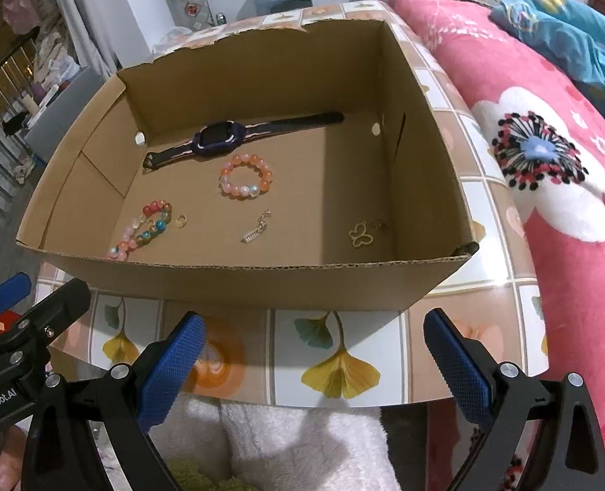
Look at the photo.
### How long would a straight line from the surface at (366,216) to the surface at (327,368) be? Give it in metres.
0.123m.

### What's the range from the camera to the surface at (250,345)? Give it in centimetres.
18.7cm.

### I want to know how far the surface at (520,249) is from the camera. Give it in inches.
7.0in.

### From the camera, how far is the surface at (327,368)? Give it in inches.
6.8in.

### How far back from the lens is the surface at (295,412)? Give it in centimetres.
16.3cm.

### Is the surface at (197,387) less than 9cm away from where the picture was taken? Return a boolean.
False

